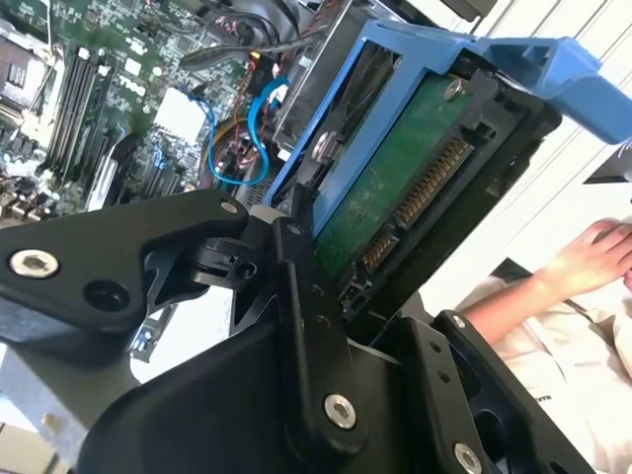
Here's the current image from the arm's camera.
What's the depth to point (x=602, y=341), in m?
0.708 meters
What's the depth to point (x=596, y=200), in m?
0.583 meters
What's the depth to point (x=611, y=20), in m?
0.377 meters
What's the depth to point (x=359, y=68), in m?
0.165 meters
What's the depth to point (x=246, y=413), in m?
0.065 meters
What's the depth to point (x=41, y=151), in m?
0.423 meters
